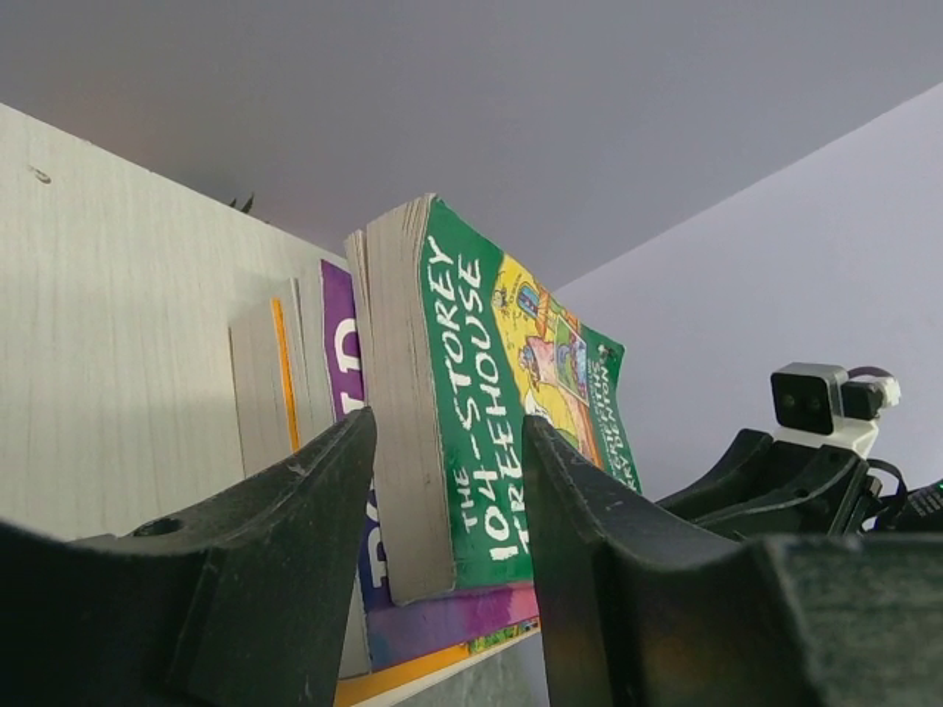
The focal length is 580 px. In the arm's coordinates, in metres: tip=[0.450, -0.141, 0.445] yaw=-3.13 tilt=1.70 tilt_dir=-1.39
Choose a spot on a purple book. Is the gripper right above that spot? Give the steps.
Purple book: pixel (417, 629)
Where the gripper would land: (383, 460)
Error right in the picture ≈ 0.037 m
Error up in the picture ≈ -0.028 m
Picture right, in the arm's axes = (cos(yaw), sin(yaw)) = (cos(-3.13), sin(-3.13)) = (-1.000, -0.012)
Picture up, in the arm's axes = (-sin(yaw), cos(yaw)) = (0.012, -1.000)
Move = error right · picture right + error up · picture up = 0.037 · (-1.000, -0.012) + (-0.028) · (0.012, -1.000) = (-0.037, 0.028) m
Target = tip + move = (0.450, -0.141) + (-0.037, 0.028) = (0.413, -0.113) m
Distance to move = √((-0.037)² + 0.028²) = 0.046 m
Lined up (within 0.02 m)? 0.046 ≥ 0.02, so no
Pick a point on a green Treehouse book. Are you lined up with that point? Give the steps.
Green Treehouse book: pixel (473, 349)
Where the gripper would land: (383, 460)
Error right in the picture ≈ 0.013 m
Error up in the picture ≈ 0.045 m
Picture right, in the arm's axes = (cos(yaw), sin(yaw)) = (cos(-3.13), sin(-3.13)) = (-1.000, -0.012)
Picture up, in the arm's axes = (-sin(yaw), cos(yaw)) = (0.012, -1.000)
Move = error right · picture right + error up · picture up = 0.013 · (-1.000, -0.012) + 0.045 · (0.012, -1.000) = (-0.012, -0.045) m
Target = tip + move = (0.450, -0.141) + (-0.012, -0.045) = (0.438, -0.186) m
Distance to move = √((-0.012)² + (-0.045)²) = 0.047 m
Lined up (within 0.02 m)? 0.047 ≥ 0.02, so no
